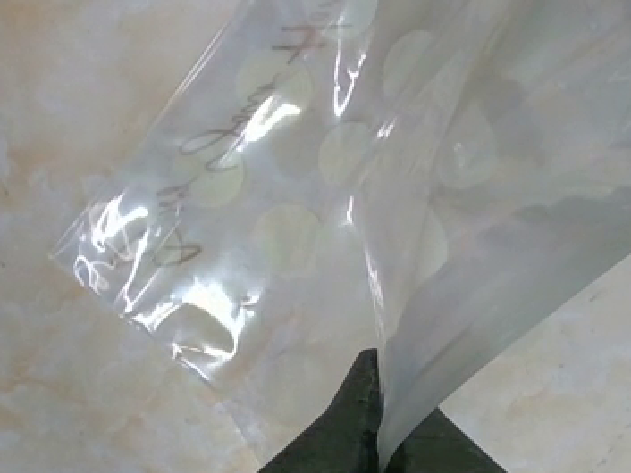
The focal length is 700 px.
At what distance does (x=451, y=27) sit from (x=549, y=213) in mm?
77

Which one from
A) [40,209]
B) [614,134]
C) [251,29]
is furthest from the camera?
[40,209]

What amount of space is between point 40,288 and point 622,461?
0.820 ft

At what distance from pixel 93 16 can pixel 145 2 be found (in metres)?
0.022

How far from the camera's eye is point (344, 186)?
27.2cm

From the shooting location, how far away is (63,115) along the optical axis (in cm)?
29.0

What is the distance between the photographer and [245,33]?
27.2 cm

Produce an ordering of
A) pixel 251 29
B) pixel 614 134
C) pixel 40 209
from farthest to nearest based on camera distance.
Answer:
pixel 40 209 → pixel 251 29 → pixel 614 134

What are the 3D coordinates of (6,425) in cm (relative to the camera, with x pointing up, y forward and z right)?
(-8.3, 31.3, -13.5)

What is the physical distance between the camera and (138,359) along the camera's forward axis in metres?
0.298

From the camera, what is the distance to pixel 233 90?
27.5 cm

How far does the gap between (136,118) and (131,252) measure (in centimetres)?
5.3

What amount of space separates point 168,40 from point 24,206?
0.299 ft

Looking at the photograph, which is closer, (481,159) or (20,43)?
(481,159)

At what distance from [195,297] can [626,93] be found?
0.183 metres

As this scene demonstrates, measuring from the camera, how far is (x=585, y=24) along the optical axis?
24.7 centimetres

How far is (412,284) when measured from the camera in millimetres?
270

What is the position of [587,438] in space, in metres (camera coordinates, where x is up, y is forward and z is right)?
(-0.081, 0.267, 0.109)

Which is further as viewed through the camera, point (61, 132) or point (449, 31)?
point (61, 132)

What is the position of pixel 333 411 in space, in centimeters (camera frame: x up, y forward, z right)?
(-2.9, 11.2, 0.3)

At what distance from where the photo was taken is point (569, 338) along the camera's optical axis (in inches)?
10.37

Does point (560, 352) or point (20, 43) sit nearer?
point (560, 352)

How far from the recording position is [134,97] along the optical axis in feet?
0.929
